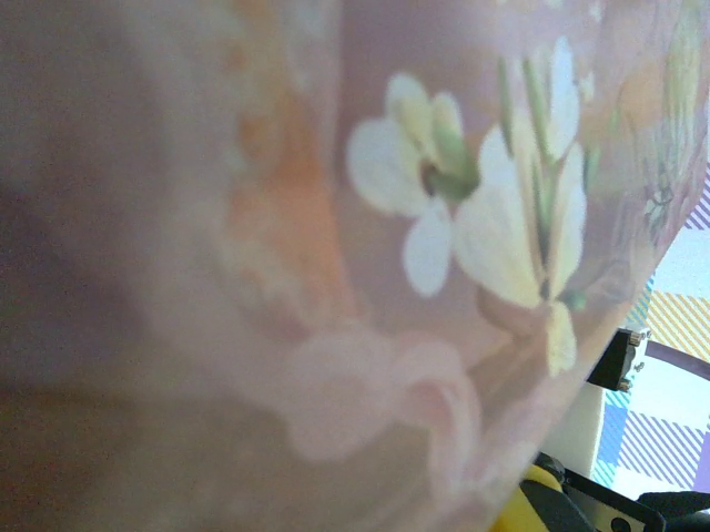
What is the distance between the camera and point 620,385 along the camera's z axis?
161mm

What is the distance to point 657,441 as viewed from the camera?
1.969 ft

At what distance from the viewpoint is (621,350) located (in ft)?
0.53

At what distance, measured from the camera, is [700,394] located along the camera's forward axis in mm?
573

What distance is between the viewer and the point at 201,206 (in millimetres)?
42

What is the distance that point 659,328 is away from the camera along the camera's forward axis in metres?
0.60

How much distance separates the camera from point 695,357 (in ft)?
1.89

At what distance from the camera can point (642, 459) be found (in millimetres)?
610

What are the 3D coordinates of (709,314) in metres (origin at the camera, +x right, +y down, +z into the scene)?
(0.474, 0.061, 0.566)

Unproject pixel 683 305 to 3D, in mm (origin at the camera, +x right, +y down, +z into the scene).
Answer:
(451, 51, 579)

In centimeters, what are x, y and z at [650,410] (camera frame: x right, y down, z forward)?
(42.4, 20.1, 60.5)

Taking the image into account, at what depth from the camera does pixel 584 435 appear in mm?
162
